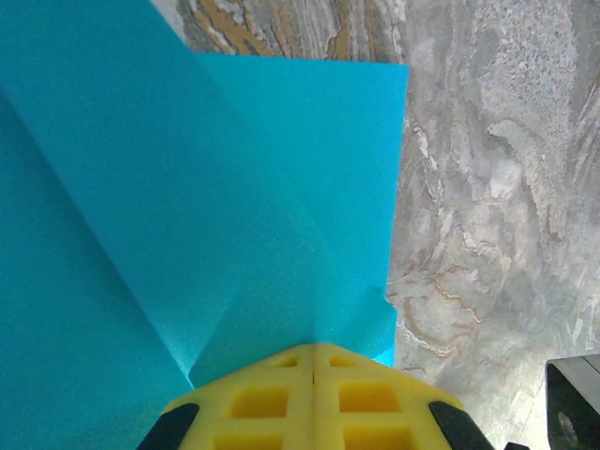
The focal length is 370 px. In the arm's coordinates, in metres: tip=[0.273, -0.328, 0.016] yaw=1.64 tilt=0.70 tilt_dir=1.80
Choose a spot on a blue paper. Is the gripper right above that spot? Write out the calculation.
Blue paper: pixel (197, 202)
Spot straight below the gripper: (308, 362)
Error right in the picture ≈ -0.025 m
Error up in the picture ≈ 0.047 m
Picture right, in the arm's axes = (cos(yaw), sin(yaw)) = (cos(1.64), sin(1.64)) = (-0.069, 0.998)
Picture up, in the arm's axes = (-sin(yaw), cos(yaw)) = (-0.998, -0.069)
Move = error right × picture right + error up × picture up = -0.025 × (-0.069, 0.998) + 0.047 × (-0.998, -0.069) = (-0.045, -0.028) m
New position = tip + move = (0.273, -0.328) + (-0.045, -0.028) = (0.228, -0.356) m
Length of the move = √((-0.045)² + (-0.028)²) = 0.053 m
Lined up (within 0.02 m)? 0.053 ≥ 0.02, so no
